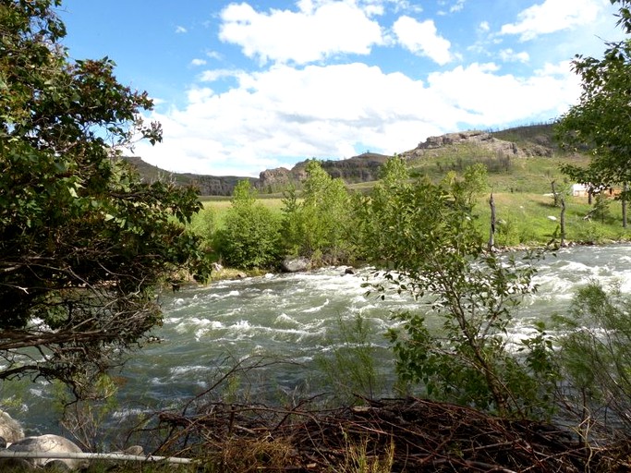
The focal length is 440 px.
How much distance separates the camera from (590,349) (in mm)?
6305

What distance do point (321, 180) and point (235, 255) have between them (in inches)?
697

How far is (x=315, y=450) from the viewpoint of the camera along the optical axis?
4105 millimetres

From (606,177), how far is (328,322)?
1200 cm

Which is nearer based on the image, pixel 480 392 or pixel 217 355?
pixel 480 392

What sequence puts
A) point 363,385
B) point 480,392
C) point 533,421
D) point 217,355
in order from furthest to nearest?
point 217,355 → point 363,385 → point 480,392 → point 533,421

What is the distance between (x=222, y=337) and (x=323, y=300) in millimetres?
7523

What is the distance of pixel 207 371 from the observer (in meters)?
13.4

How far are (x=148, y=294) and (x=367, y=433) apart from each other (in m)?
4.00

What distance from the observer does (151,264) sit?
598 centimetres

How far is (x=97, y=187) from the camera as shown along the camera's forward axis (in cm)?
471

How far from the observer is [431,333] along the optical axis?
1490cm

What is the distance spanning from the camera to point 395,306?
65.7 ft

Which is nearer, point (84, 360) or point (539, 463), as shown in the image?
point (539, 463)

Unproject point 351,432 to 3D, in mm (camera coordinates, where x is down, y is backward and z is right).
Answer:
(1978, -4445, 363)

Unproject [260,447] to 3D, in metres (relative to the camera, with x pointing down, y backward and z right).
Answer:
(1.93, -4.04, -0.50)

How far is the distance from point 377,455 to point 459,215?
371 centimetres

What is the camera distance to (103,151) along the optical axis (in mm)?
5863

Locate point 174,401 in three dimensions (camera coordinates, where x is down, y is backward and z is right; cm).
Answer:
(417, -1115, -357)

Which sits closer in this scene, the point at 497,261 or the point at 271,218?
the point at 497,261

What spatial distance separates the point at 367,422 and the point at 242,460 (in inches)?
51.4

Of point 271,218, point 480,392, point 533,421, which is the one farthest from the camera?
point 271,218

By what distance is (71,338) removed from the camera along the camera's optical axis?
4559 millimetres
